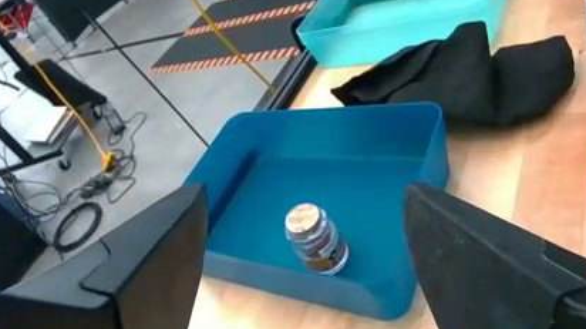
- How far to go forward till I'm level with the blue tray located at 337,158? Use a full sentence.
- The forward offset of the blue tray located at 337,158 from the gripper's fingertips along the gripper's pointing direction is 37.6 cm.
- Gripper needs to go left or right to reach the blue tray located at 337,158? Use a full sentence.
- With the gripper as reference, the blue tray located at 337,158 sits to the right.
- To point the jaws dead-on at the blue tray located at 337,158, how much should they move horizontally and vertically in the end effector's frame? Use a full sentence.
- The in-plane displacement from the gripper axis to the blue tray located at 337,158 amounts to 7.1 cm right and 15.2 cm down.
